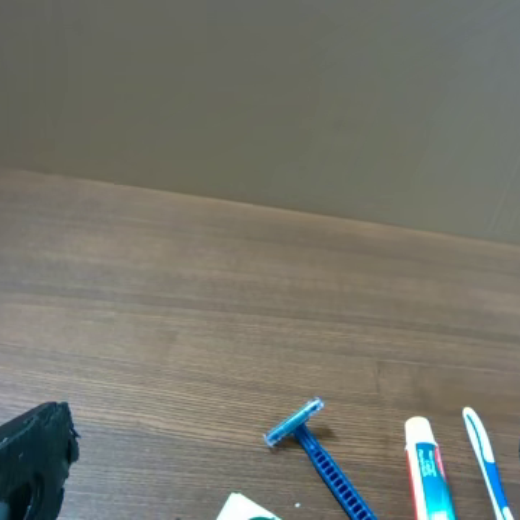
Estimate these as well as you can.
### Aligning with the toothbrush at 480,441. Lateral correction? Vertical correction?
12.0 cm right; 17.3 cm down

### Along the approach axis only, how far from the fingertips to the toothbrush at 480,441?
around 15.6 cm

